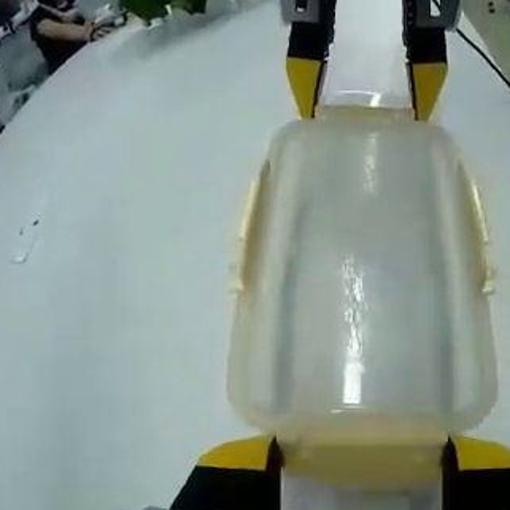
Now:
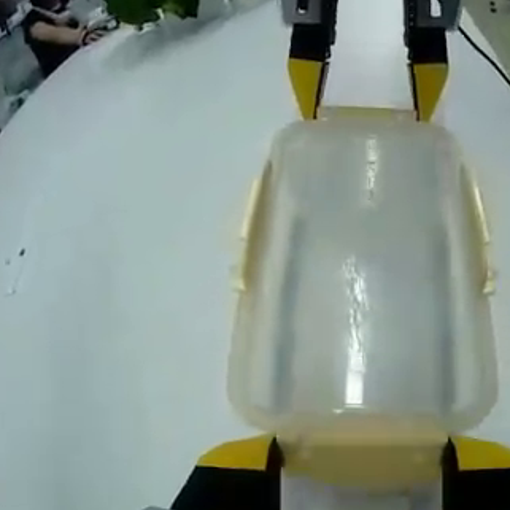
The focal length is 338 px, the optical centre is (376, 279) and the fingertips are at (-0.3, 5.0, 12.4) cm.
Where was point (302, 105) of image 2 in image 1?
[300, 104]
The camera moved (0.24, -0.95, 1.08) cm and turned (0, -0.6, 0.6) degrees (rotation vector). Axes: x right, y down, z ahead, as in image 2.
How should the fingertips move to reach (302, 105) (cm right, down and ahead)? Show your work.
Match in image 1: (300, 104)
Lens distortion: too large to triangulate
Depth by eye ≈ 18.4 cm
Right of the camera ≈ -4.6 cm
Down from the camera ≈ -10.7 cm
Offset = (right, down, depth) − fingertips = (-4.6, -10.7, 18.4) − (-0.3, 5.0, 12.4) = (-4.3, -15.7, 6.0) cm
Between the fingers? no
